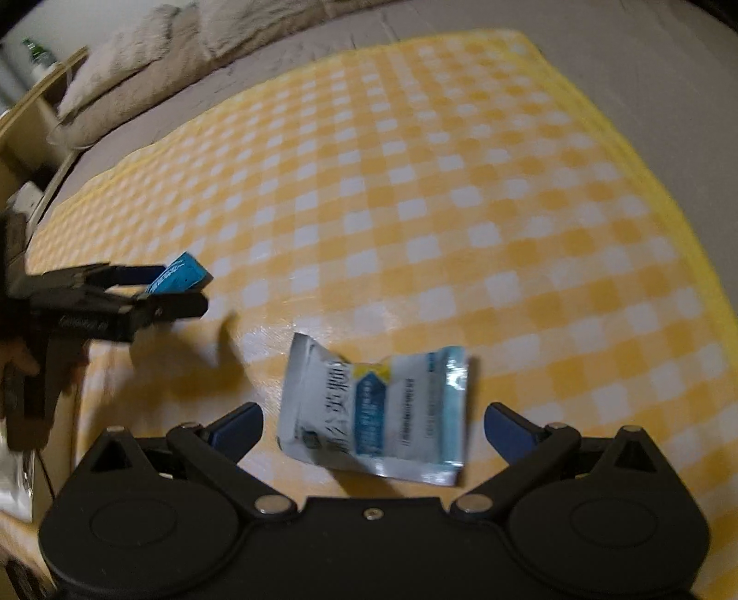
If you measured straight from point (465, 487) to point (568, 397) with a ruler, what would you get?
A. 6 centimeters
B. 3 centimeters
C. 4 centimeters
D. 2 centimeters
A.

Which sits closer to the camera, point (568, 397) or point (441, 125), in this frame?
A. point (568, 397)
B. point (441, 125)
A.

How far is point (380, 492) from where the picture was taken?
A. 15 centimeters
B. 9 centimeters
A.

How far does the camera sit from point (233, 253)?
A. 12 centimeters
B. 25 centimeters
B.

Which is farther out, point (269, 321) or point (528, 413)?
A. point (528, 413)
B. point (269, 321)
B.

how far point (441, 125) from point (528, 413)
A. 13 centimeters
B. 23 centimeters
B.

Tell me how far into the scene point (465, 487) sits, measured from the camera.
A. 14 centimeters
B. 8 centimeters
A.

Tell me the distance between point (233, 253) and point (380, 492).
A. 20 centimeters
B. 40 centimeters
A.

